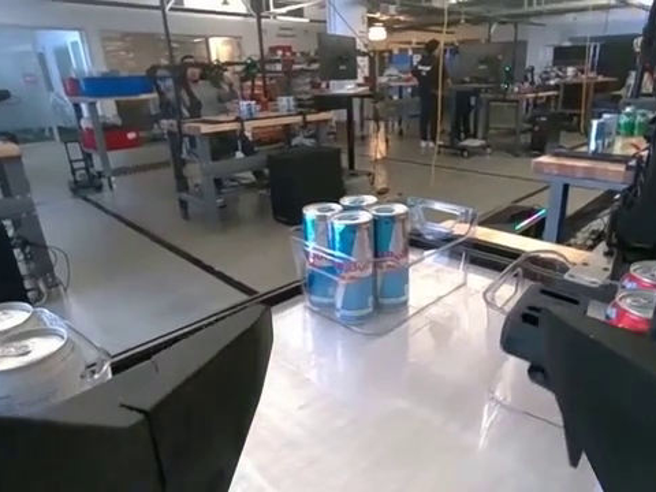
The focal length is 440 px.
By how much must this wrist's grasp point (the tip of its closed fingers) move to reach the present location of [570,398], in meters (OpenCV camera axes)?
(0.030, 0.012, -0.020)

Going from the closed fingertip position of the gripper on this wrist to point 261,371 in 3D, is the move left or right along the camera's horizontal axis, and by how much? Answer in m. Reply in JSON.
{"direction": "left", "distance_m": 0.036}

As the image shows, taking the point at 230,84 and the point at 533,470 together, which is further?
the point at 230,84

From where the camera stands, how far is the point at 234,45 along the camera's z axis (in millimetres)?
4534

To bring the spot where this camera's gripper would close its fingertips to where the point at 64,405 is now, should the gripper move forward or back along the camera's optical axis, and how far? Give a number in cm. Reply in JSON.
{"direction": "back", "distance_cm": 4.3}

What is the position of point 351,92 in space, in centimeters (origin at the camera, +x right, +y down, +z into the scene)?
(23.4, -145.5, 419.8)

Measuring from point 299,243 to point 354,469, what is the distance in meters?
0.305

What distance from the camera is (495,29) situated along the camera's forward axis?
4550mm

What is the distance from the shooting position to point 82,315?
261.4 cm

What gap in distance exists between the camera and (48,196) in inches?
195.73

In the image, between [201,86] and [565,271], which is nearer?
[565,271]

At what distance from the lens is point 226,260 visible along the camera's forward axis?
320.8 cm

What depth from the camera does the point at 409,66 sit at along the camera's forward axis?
4.768m

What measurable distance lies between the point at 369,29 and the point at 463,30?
1.012 metres

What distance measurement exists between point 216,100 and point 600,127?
9.613 feet

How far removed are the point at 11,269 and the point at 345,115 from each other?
2.995 metres

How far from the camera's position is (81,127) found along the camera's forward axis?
15.027 feet

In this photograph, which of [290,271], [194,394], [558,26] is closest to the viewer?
[194,394]

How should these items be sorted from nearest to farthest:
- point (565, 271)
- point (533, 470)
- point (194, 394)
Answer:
point (194, 394), point (533, 470), point (565, 271)

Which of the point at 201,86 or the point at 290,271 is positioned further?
the point at 201,86

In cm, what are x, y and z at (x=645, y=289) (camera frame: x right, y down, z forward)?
(27.4, 3.7, 35.4)

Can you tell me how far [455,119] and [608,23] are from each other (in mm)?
1768

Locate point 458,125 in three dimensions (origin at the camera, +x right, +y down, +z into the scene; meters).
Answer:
(1.489, -1.378, 4.926)

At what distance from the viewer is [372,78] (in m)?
4.554

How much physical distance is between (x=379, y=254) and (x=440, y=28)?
4891mm

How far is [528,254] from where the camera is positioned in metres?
0.720

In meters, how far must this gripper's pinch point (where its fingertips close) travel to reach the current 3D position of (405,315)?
0.495
